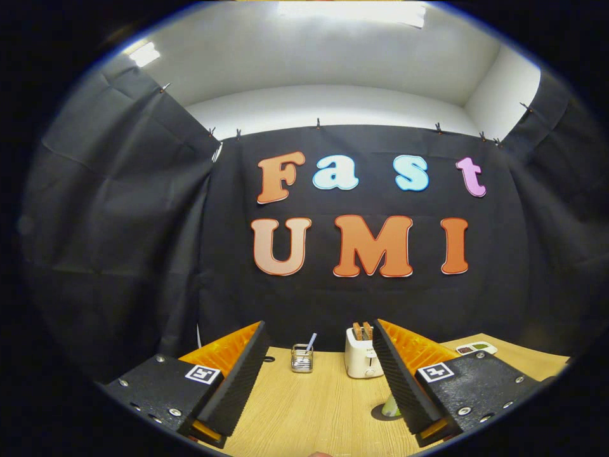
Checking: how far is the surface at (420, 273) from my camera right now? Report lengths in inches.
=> about 29.1 inches
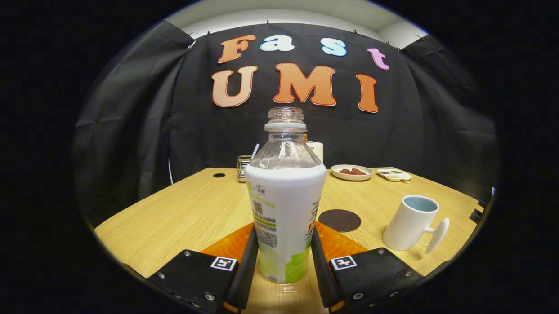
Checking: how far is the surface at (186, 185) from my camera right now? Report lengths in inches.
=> about 17.2 inches
